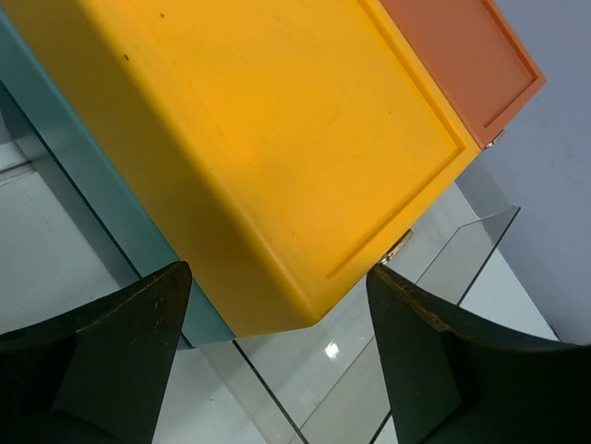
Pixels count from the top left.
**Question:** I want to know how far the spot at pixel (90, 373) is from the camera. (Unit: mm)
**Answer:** roughly 76 millimetres

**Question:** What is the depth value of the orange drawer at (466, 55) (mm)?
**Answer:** roughly 256 millimetres

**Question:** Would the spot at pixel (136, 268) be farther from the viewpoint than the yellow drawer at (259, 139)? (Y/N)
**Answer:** Y

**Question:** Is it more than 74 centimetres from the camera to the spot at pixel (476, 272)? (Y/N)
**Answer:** N

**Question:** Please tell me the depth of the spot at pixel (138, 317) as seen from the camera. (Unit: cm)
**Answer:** roughly 10.0 centimetres

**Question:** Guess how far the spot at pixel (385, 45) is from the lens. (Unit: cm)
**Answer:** roughly 20.7 centimetres

